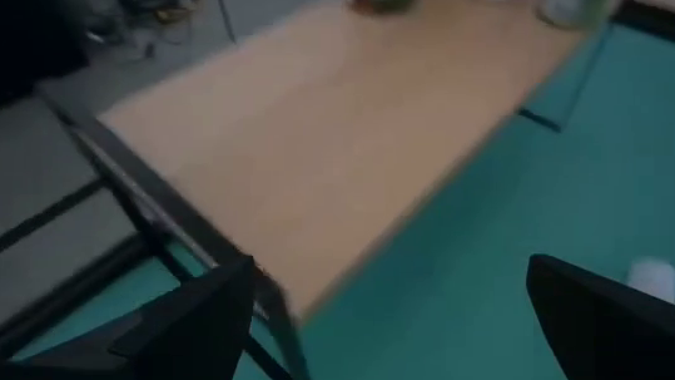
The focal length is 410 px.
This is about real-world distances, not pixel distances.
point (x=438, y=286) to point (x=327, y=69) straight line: 19.2 centimeters.
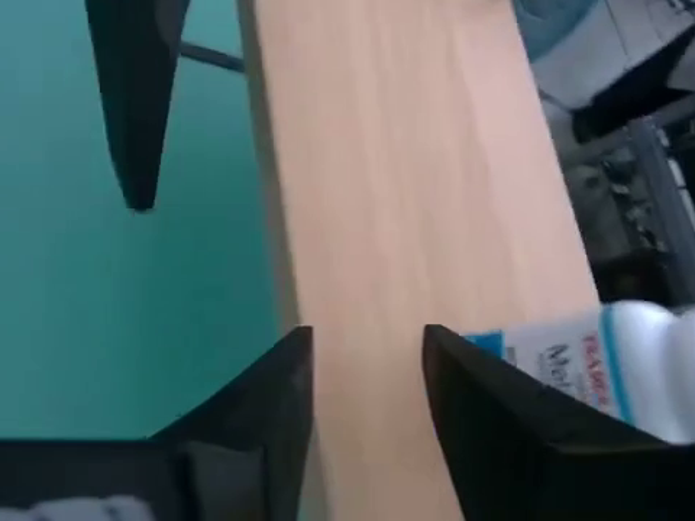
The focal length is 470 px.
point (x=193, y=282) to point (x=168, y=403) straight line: 6.9 centimeters.
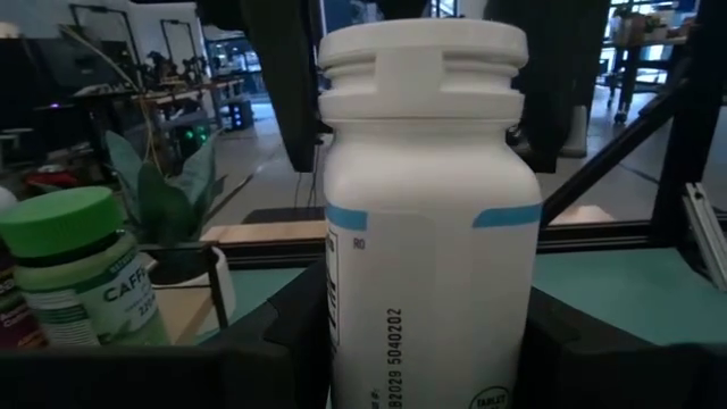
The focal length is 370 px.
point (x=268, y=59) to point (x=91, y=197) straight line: 15.0 centimeters.
